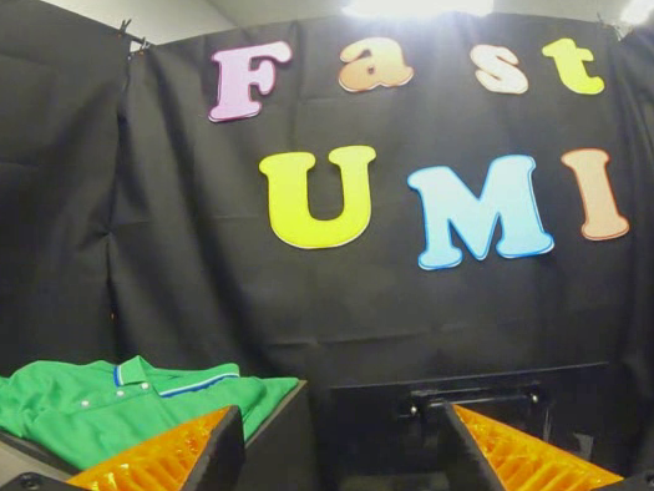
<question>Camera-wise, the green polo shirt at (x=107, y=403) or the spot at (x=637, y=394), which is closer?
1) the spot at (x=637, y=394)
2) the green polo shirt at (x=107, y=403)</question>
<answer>2) the green polo shirt at (x=107, y=403)</answer>
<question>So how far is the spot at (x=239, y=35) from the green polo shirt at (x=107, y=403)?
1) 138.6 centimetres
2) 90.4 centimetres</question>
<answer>1) 138.6 centimetres</answer>
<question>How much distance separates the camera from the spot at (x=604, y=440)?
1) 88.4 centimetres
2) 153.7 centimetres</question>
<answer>1) 88.4 centimetres</answer>
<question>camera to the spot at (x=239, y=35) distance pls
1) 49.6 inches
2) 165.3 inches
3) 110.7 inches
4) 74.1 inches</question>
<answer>1) 49.6 inches</answer>
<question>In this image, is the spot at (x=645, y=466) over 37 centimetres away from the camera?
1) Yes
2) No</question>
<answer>1) Yes</answer>
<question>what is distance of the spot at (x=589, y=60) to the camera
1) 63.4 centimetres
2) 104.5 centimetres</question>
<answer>2) 104.5 centimetres</answer>
